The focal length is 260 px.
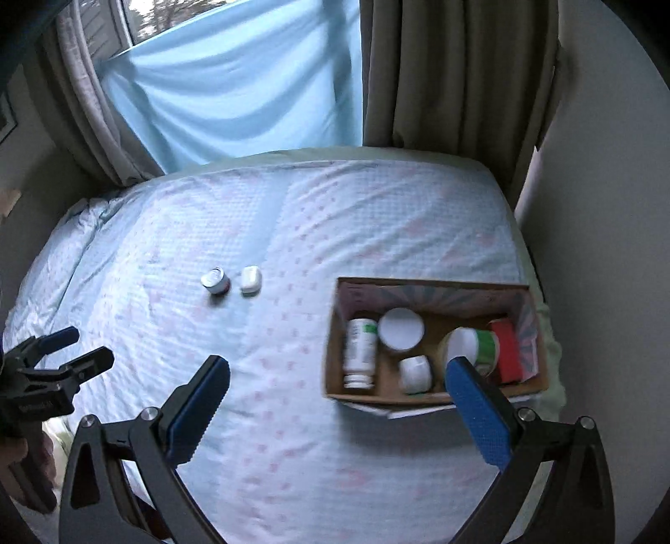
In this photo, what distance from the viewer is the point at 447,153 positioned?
0.64 metres

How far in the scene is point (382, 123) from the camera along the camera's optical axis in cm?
61.3

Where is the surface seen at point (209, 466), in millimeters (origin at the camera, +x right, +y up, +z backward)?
(-197, -286, -295)

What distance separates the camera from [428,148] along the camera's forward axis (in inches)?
25.45

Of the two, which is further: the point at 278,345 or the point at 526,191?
the point at 526,191

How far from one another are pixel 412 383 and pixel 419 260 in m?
0.22

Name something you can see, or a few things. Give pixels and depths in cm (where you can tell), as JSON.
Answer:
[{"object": "tin", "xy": [215, 281], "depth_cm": 43.3}, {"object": "light blue cloth", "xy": [235, 84], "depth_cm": 65.4}, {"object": "case", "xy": [251, 280], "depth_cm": 44.6}, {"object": "wall", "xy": [606, 250]}]

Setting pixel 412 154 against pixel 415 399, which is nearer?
pixel 415 399

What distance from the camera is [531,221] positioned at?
23.17 inches

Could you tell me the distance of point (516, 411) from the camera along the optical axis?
6.2 cm

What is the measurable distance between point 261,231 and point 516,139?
73.1cm

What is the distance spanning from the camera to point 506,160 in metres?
0.56

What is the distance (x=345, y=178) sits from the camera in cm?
57.0

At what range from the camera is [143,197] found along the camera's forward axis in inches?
27.47

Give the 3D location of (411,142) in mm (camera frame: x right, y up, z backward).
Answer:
(218, 405, -637)

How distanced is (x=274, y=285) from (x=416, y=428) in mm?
328

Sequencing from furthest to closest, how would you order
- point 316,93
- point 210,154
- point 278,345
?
point 210,154, point 316,93, point 278,345

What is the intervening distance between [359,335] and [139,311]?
19.20 inches
